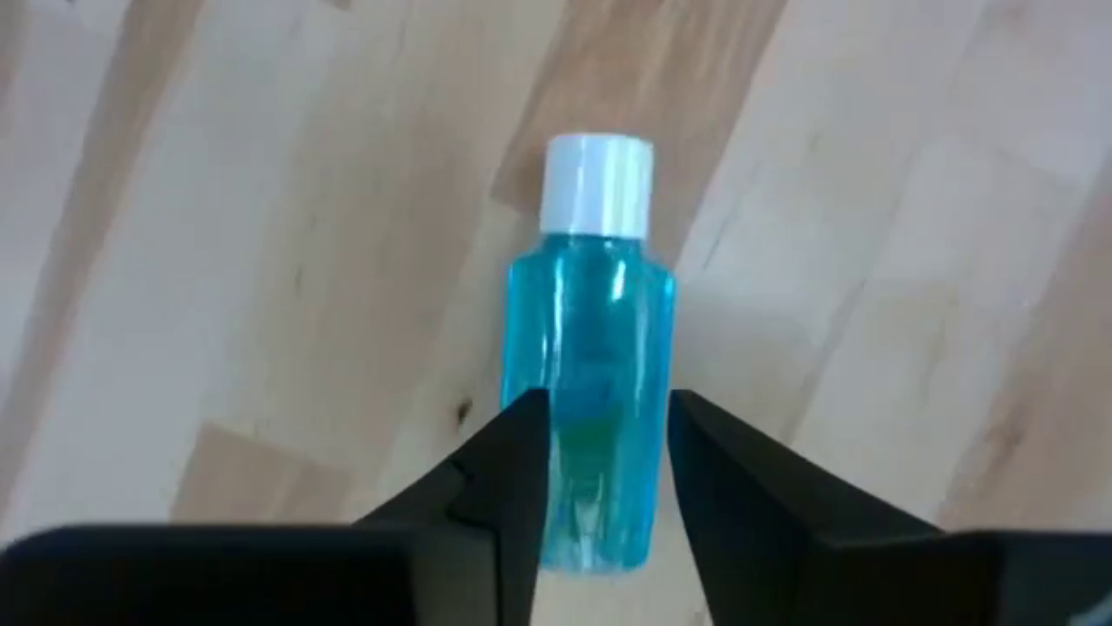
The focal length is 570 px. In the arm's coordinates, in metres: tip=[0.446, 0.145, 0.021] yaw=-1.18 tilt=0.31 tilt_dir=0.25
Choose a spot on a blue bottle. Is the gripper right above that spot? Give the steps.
Blue bottle: pixel (591, 418)
Where the gripper would land: (608, 408)
Error right in the image ≈ -0.004 m
Error up in the image ≈ -0.002 m
Image right, in the arm's axes = (cos(yaw), sin(yaw)) = (cos(-1.18), sin(-1.18)) = (0.381, -0.925)
Image up, in the arm's axes = (-sin(yaw), cos(yaw)) = (0.925, 0.381)
Move = error right · image right + error up · image up = -0.004 · (0.381, -0.925) + (-0.002) · (0.925, 0.381) = (-0.003, 0.003) m
New position = tip + move = (0.446, 0.145) + (-0.003, 0.003) = (0.443, 0.148) m
Length of the move = √((-0.003)² + 0.003²) = 0.004 m
Lined up (within 0.02 m)? 0.004 < 0.02, so yes
